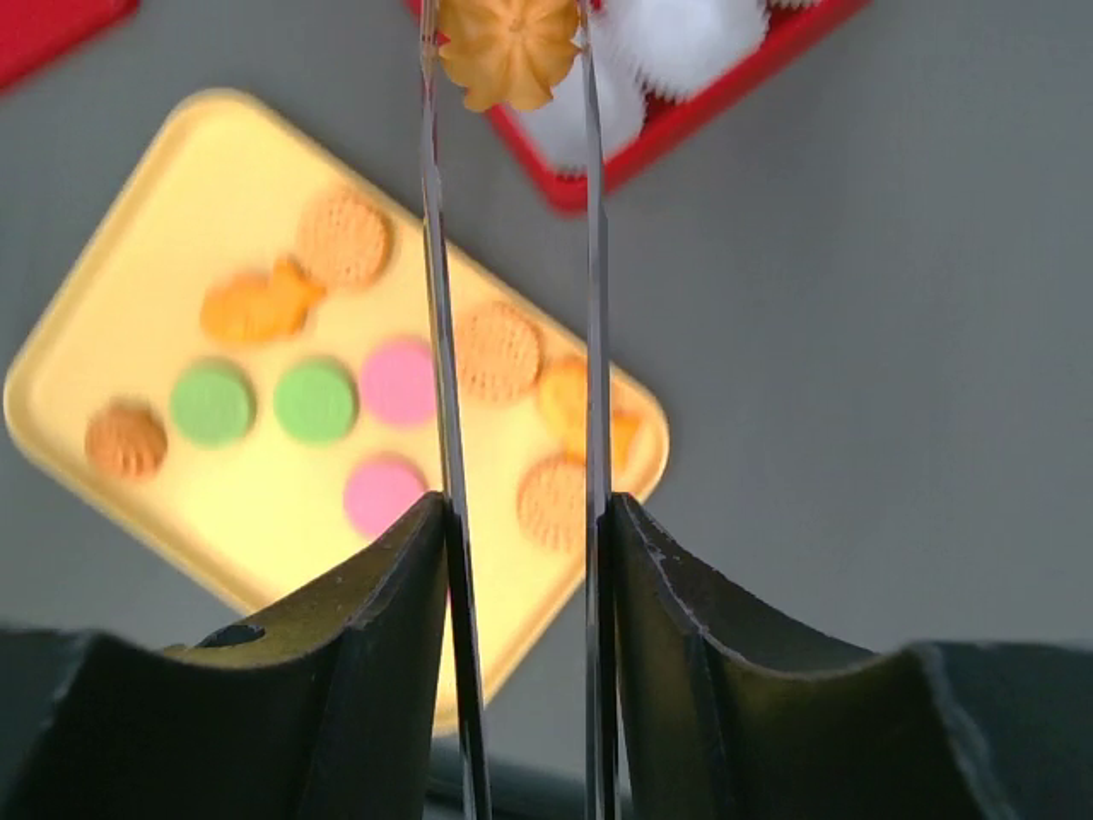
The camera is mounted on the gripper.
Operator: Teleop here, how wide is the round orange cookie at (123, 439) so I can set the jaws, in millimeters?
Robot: I'd estimate 41 millimeters.
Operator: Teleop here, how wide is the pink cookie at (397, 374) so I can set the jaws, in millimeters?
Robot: I'd estimate 39 millimeters.
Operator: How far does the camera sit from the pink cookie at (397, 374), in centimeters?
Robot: Somewhere near 34.5 centimeters.
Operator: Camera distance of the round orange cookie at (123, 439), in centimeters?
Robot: That's 34.9 centimeters.
